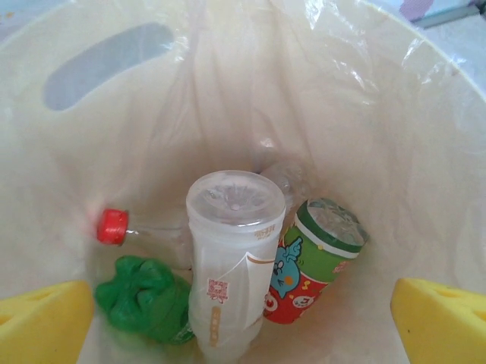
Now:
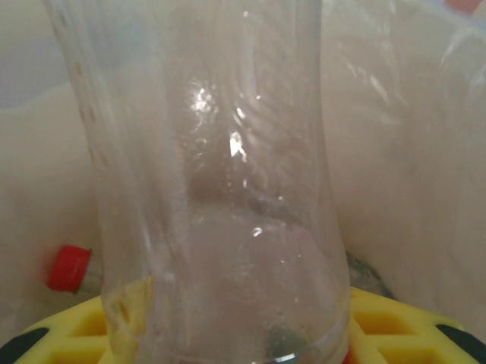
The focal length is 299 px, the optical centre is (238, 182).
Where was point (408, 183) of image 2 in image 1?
[379, 151]
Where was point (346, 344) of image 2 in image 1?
on the gripper
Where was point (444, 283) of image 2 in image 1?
[402, 225]
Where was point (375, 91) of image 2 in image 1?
[354, 79]
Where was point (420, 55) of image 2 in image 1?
[387, 55]
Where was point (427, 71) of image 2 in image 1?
[392, 68]
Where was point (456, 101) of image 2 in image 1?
[412, 92]
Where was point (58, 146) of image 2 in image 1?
[100, 133]
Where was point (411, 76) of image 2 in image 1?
[381, 71]
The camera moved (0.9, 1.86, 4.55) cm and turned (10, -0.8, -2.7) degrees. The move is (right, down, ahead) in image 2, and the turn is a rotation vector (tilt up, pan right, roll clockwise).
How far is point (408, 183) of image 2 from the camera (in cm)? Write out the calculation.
In image 1: (379, 151)
Lens distortion: small
Without the rotation = (379, 151) rotated by (-10, 0.8, 2.7) degrees = (384, 210)
Shift in y = 210 − 183 = 27 px
Pixels from centre = 210 − 182 = 28 px
Depth = (focal length × move down − pixels from centre × move ahead) / shift = (299 × 1.86 − 28 × 4.55) / 27 = (556.14 − 127.4) / 27 = 428.74 / 27 = 15.9 cm
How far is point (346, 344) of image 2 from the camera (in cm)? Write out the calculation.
In image 1: it moves with the camera, so can't triangulate
Depth by eye ≈ 5.6 cm
